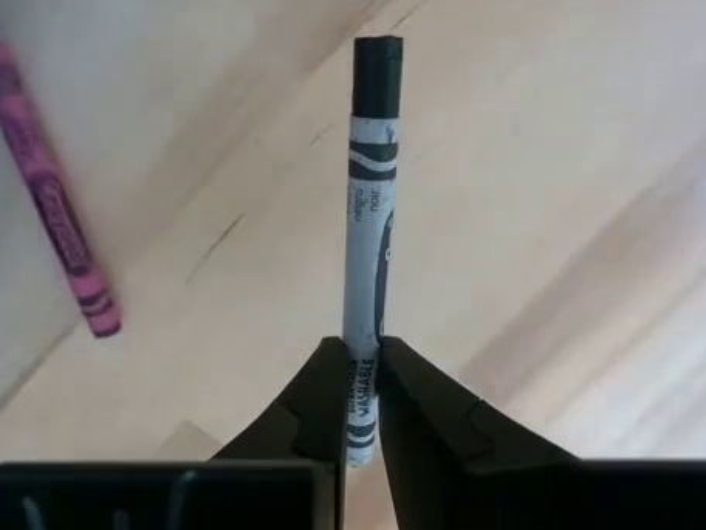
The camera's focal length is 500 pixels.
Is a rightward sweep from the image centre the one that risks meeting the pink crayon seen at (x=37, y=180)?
no
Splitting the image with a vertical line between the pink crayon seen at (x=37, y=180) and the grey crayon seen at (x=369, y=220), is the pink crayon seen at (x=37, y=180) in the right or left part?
left
